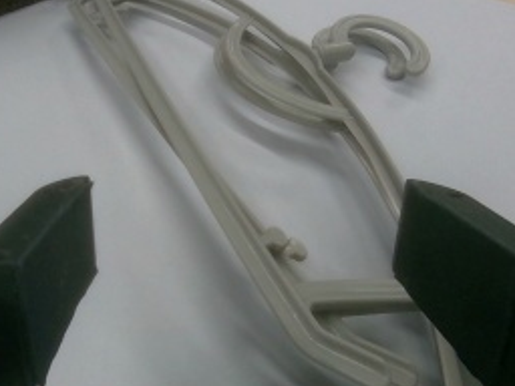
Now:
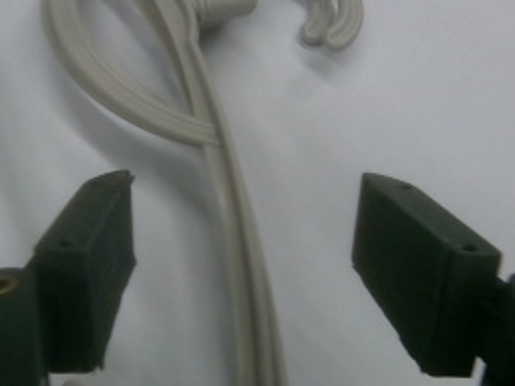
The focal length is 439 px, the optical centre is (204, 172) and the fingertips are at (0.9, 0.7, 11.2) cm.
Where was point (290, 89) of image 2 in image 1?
[387, 105]
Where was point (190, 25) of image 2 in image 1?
[317, 62]
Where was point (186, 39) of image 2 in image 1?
[316, 69]
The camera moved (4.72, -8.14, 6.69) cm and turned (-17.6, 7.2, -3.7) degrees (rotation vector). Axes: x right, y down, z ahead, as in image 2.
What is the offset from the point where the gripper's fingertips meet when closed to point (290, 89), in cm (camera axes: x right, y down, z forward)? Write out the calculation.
In image 1: (387, 105)
Lens distortion: small
Corrected for the turn = (387, 105) rotated by (17.6, -7.2, 3.7) degrees = (347, -27)
Disparity in y = -27 - 89 = -116 px
Pixels from centre = -27 - 172 = -199 px
Depth = (focal length × move down - pixels from centre × move ahead) / disparity = (439 × (-8.14) - (-199) × 6.69) / (-116) = (-3573.46 - (-1331.31)) / (-116) = -2242.15 / (-116) = 19.3 cm
Right of the camera = (x - centre x) × depth / focal length = (290 - 204) × 19.3 / 439 = 3.8 cm
Down from the camera = (y - centre y) × depth / focal length = (89 - 172) × 19.3 / 439 = -3.6 cm
Offset = (right, down, depth) - fingertips = (3.8, -3.6, 19.3) - (0.9, 0.7, 11.2) = (2.9, -4.3, 8.1) cm
Between the fingers? no
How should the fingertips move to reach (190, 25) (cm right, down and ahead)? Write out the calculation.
In image 1: (317, 62)
Lens distortion: small
Corrected for the turn = (317, 62) rotated by (17.6, -7.2, 3.7) degrees = (283, -86)
Disparity in y = -86 - 25 = -111 px
Pixels from centre = -86 - 172 = -258 px
Depth = (focal length × move down - pixels from centre × move ahead) / disparity = (439 × (-8.14) - (-258) × 6.69) / (-111) = (-3573.46 - (-1726.02)) / (-111) = -1847.44 / (-111) = 16.6 cm
Right of the camera = (x - centre x) × depth / focal length = (190 - 204) × 16.6 / 439 = -0.5 cm
Down from the camera = (y - centre y) × depth / focal length = (25 - 172) × 16.6 / 439 = -5.6 cm
Offset = (right, down, depth) - fingertips = (-0.5, -5.6, 16.6) - (0.9, 0.7, 11.2) = (-1.4, -6.3, 5.4) cm
Between the fingers? no
